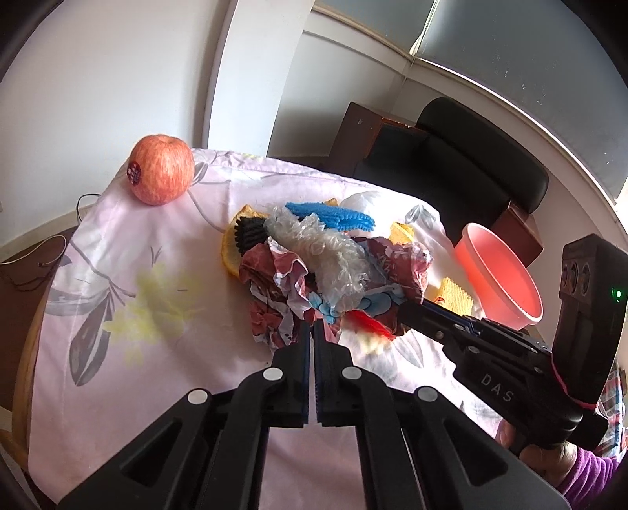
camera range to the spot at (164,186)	205 millimeters
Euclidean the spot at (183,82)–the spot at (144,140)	724 millimeters
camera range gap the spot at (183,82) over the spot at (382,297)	413 millimeters
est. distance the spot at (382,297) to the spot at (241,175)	243 millimeters
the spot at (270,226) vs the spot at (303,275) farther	The spot at (270,226)
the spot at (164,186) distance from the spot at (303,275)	178 millimeters
